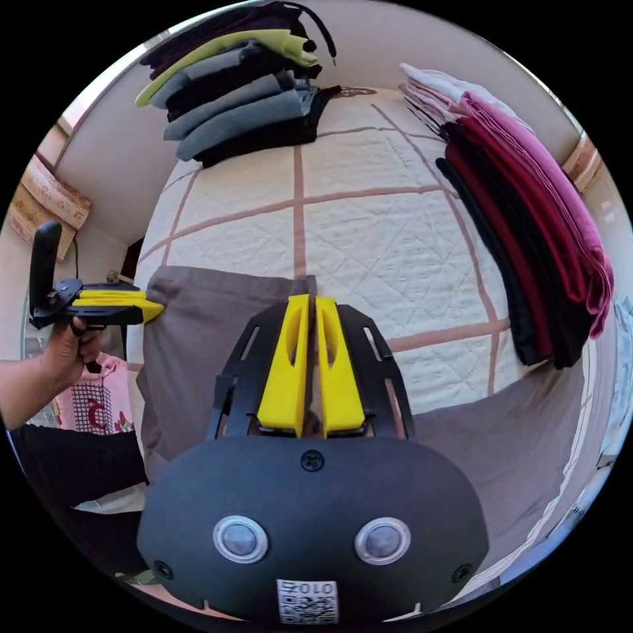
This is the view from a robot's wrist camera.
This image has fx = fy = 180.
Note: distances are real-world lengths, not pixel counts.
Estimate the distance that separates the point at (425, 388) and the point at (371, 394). ~3.6 inches.
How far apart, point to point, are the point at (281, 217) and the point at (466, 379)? ~9.6 inches.
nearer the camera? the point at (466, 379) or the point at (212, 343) The point at (466, 379).
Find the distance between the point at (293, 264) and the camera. ~6.6 inches.
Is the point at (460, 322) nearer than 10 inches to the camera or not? Yes.
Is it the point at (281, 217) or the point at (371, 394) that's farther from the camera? The point at (281, 217).
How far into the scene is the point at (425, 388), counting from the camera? ~5.0 inches.
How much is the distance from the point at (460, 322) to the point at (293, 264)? ~6.4 inches.
